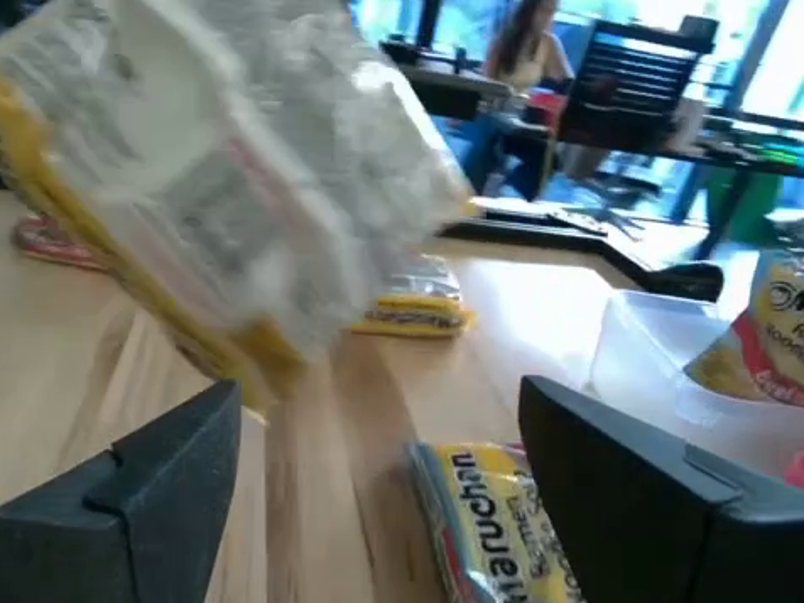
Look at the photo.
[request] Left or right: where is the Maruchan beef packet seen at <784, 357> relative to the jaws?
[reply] Right.
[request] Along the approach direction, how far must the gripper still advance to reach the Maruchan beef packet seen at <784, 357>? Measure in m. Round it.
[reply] Roughly 0.21 m.
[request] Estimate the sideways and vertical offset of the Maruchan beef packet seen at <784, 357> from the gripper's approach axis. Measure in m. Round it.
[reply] 0.27 m to the right, then 0.10 m down.
